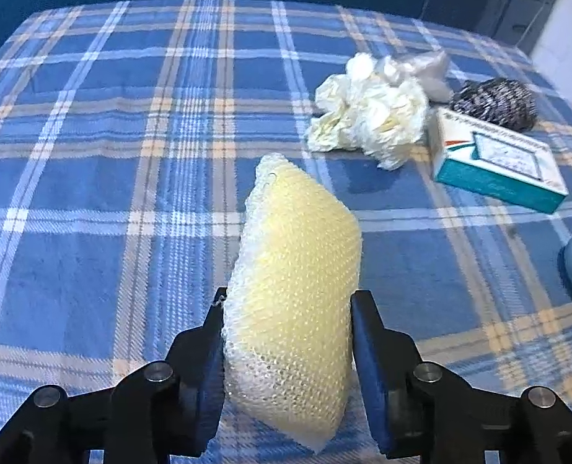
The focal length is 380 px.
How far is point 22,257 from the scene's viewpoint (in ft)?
0.46

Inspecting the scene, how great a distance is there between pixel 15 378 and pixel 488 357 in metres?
0.19

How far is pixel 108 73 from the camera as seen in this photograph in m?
0.22

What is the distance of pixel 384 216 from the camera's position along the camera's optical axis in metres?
0.18

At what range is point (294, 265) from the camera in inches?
4.19

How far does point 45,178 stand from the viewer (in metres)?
0.17

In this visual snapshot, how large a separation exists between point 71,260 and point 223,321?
9.0cm

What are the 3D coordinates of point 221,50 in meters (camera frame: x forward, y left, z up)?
(0.255, 0.048, 0.132)

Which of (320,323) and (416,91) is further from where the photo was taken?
(416,91)

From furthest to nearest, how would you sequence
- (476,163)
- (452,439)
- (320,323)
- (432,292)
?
(476,163), (432,292), (320,323), (452,439)

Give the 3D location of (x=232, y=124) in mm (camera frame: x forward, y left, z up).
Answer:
(207, 30, 60)

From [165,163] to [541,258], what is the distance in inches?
8.19

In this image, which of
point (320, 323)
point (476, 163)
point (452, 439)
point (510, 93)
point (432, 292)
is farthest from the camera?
point (510, 93)

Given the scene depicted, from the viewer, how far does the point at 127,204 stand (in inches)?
6.52

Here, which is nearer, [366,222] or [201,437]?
[201,437]

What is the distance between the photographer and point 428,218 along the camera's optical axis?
18.4cm

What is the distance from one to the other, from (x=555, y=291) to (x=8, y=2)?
59.6 centimetres

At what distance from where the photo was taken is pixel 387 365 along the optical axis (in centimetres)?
8.4

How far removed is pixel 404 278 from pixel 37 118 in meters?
0.23

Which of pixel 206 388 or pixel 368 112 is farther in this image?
pixel 368 112

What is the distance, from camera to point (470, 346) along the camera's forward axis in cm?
14.5

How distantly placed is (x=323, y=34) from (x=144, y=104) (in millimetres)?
169

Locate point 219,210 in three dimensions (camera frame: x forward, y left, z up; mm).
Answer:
(171, 30, 10)
